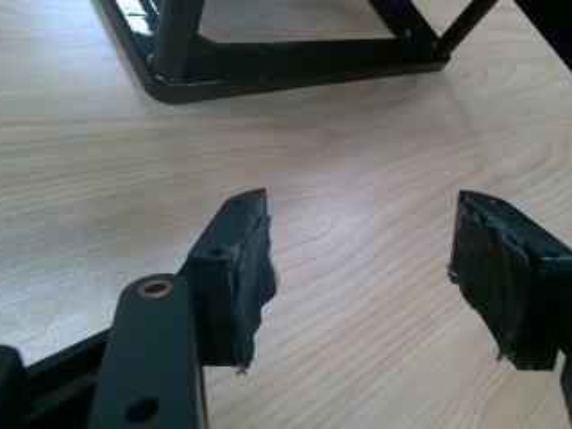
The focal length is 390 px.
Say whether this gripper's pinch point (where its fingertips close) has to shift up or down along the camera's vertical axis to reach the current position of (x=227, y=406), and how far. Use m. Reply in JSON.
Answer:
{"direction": "down", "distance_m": 0.066}

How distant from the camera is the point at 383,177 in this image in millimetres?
242

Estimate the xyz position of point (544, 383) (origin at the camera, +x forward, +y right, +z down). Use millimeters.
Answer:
(215, 153, 101)

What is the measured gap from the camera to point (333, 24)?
302 mm

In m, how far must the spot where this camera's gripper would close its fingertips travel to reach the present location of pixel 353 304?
0.089

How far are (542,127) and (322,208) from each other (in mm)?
305

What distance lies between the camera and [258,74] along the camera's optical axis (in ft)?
0.744

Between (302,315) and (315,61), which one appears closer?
(302,315)

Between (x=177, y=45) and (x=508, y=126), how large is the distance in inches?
12.00

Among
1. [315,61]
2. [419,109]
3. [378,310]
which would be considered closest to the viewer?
[378,310]

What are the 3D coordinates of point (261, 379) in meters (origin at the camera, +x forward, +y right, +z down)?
(0.158, -0.009, 0.067)

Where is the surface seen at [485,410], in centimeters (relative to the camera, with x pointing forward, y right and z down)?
(19.1, 10.3, 10.2)

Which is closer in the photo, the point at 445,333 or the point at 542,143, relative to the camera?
the point at 445,333

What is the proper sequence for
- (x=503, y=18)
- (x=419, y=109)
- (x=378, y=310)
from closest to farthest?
1. (x=378, y=310)
2. (x=419, y=109)
3. (x=503, y=18)

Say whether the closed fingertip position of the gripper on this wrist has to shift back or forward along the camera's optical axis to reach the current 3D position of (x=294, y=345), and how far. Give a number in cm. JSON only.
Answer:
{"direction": "forward", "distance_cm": 5.8}

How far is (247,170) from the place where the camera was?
204 millimetres

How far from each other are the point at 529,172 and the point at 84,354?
360 millimetres

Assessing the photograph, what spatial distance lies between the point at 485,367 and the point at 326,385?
100 mm

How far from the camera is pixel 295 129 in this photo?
0.761 ft

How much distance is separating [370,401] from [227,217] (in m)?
0.126

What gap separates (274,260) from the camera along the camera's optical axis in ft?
0.608

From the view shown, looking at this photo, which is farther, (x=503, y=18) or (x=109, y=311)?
(x=503, y=18)

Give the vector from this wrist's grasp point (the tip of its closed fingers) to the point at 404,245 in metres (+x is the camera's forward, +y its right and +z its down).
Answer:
(0.111, 0.049, 0.012)

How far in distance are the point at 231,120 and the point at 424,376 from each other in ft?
0.548

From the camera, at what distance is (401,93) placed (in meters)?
0.295

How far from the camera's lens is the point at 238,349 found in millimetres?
80

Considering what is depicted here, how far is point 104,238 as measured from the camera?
0.161m
